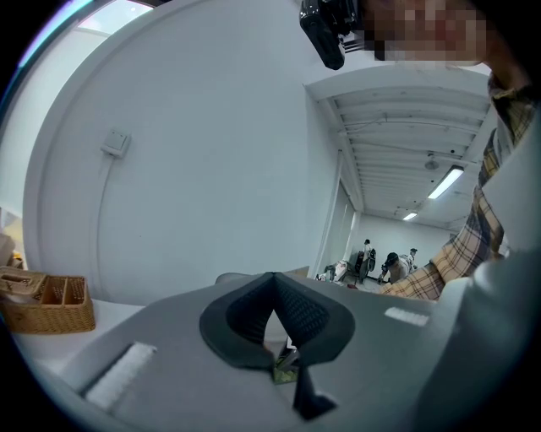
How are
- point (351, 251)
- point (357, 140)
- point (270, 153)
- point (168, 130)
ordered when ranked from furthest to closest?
point (351, 251)
point (357, 140)
point (270, 153)
point (168, 130)

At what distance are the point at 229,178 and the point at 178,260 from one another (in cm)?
42.5

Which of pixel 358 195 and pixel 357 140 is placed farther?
pixel 358 195

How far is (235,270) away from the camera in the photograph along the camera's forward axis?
0.663 metres

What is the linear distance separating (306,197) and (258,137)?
67.0cm

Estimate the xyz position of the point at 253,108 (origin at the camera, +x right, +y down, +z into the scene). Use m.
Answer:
(-0.101, -0.575, 0.577)

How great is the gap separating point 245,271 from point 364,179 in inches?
122.04

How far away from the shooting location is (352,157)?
186.6cm

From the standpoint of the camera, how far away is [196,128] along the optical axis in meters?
0.416

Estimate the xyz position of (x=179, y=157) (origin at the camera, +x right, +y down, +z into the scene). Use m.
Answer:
(-0.348, -0.212, 0.398)

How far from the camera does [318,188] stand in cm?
127.5

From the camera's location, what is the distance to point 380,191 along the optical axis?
2.678 metres

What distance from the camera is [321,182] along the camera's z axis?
52.23 inches

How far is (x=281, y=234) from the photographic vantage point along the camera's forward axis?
931 mm

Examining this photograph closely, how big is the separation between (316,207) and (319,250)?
644mm

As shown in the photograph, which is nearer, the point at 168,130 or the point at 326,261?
the point at 168,130

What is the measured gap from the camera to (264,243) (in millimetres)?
802
